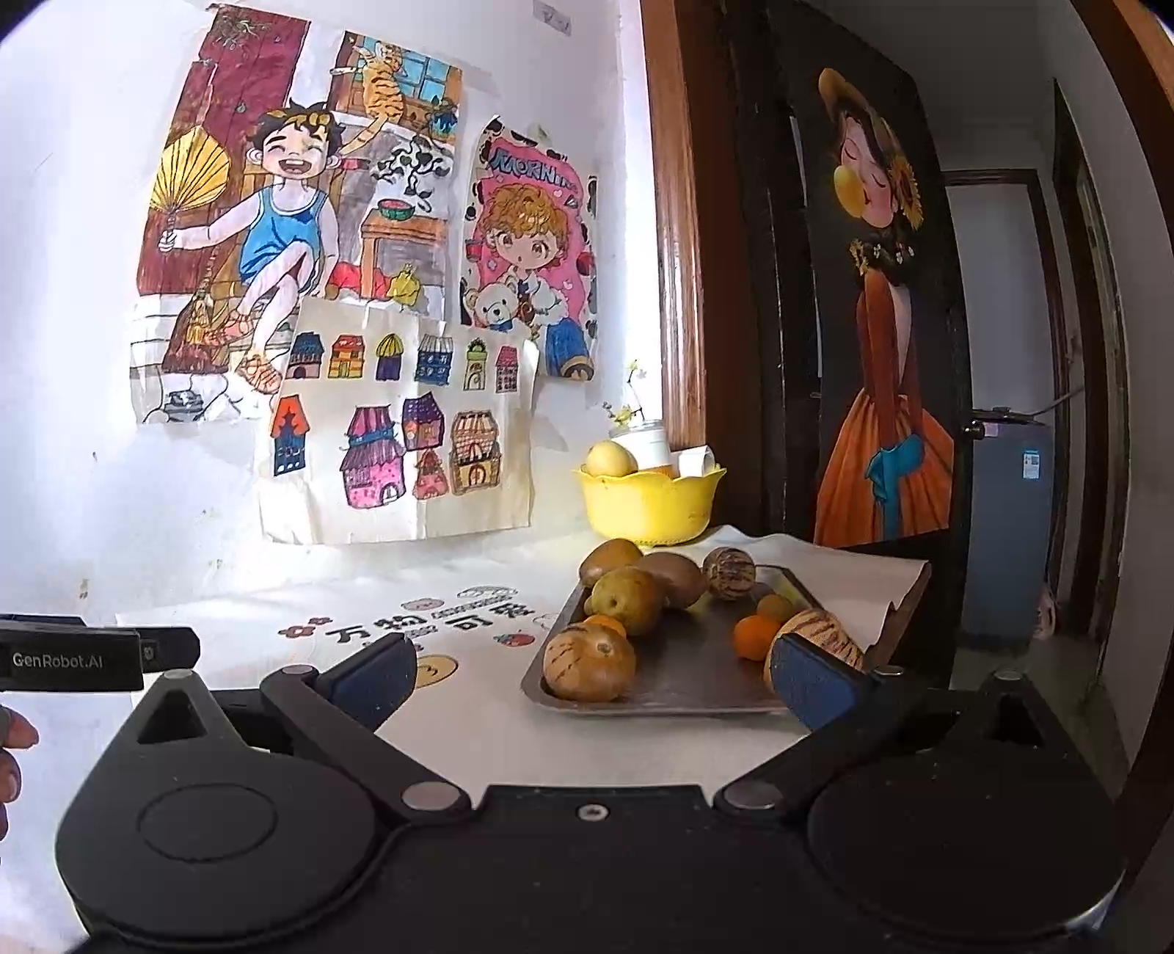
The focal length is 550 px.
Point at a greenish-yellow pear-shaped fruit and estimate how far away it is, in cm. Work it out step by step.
Position in the image: (628, 600)
Edges: (595, 583), (659, 614)
Size in pixels = √((659 - 595)² + (614 - 583)²) = 71 px
Actual size ≈ 5.1 cm
Depth = focal length · actual size / size in pixels = 550 · 5.1 / 71 = 39.5 cm
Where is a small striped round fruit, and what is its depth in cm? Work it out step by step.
Position in the image: (728, 574)
Edges: (729, 547), (729, 600)
Size in pixels = 600 - 547 = 53 px
Actual size ≈ 4.6 cm
Depth = focal length · actual size / size in pixels = 550 · 4.6 / 53 = 47.7 cm
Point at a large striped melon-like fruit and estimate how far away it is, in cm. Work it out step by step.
Position in the image: (588, 663)
Edges: (543, 662), (635, 662)
Size in pixels = 635 - 543 = 92 px
Actual size ≈ 5.0 cm
Depth = focal length · actual size / size in pixels = 550 · 5.0 / 92 = 29.9 cm
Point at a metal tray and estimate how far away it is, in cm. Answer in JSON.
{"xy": [683, 676], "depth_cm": 32.8}
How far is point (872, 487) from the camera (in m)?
1.114
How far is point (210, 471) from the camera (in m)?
0.434
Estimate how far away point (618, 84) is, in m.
0.818
